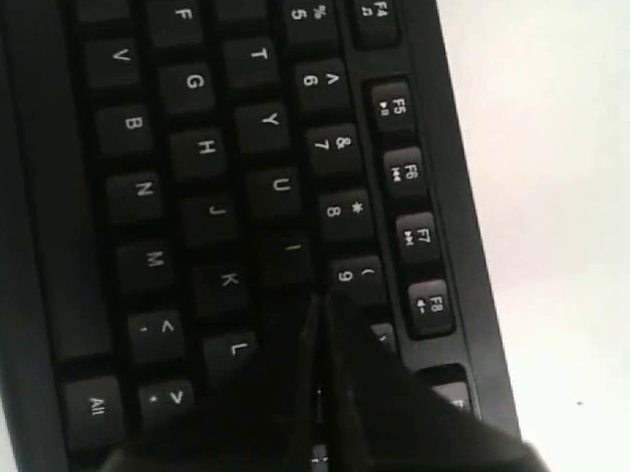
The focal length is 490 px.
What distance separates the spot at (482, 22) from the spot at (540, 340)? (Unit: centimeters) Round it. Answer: 10 centimeters
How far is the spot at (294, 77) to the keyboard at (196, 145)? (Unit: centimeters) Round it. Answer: 3 centimeters
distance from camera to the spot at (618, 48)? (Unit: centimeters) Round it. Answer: 16 centimeters
